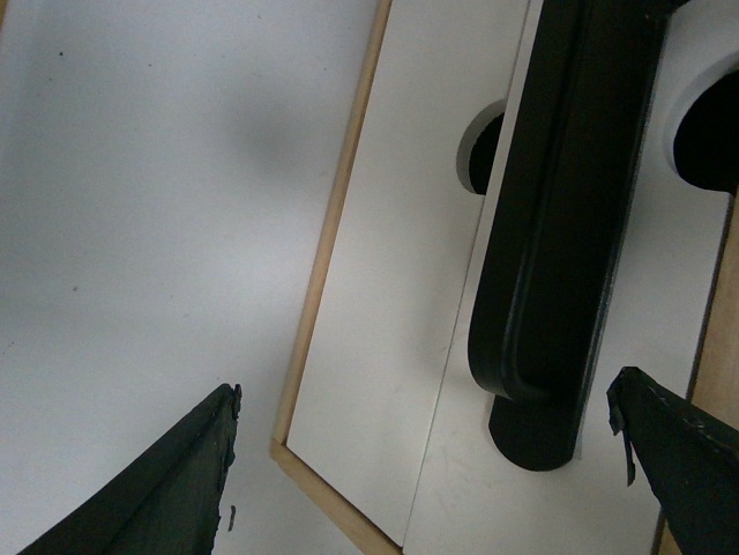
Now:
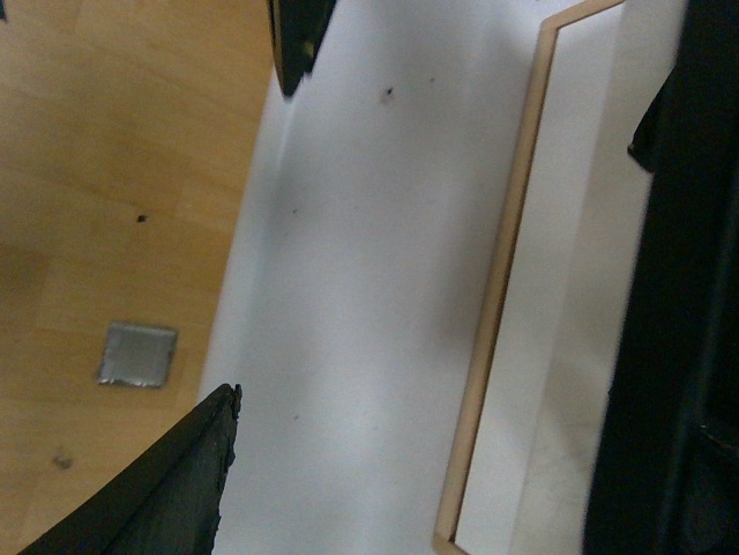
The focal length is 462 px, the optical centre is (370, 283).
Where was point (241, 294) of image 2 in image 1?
out of view
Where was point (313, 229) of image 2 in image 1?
[90, 82]
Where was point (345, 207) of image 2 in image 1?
[135, 64]
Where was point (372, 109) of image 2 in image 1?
out of view
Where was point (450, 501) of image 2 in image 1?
[282, 403]
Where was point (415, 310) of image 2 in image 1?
[233, 192]
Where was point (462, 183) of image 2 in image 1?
[293, 61]
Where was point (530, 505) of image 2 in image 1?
[341, 393]
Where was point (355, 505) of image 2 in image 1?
[160, 398]
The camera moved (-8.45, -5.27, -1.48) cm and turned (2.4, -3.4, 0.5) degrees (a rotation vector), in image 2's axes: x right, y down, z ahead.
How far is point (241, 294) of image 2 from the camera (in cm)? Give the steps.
In image 1: out of view, so can't triangulate
Estimated depth ≈ 21.1 cm
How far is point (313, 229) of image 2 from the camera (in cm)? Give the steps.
In image 1: (90, 82)
Lens distortion: small
With the camera's turn undone = (90, 82) rotated by (-2.4, 3.4, -0.5) degrees = (129, 113)
Parallax in x = 129 - 313 = -184 px
Pixels from centre = 129 - 370 = -241 px
Depth = (focal length · move right - pixels from centre · move ahead) / parallax = (462 · (-8.45) - (-241) · (-1.48)) / (-184) = (-3903.9 - 356.68) / (-184) = -4260.58 / (-184) = 23.2 cm
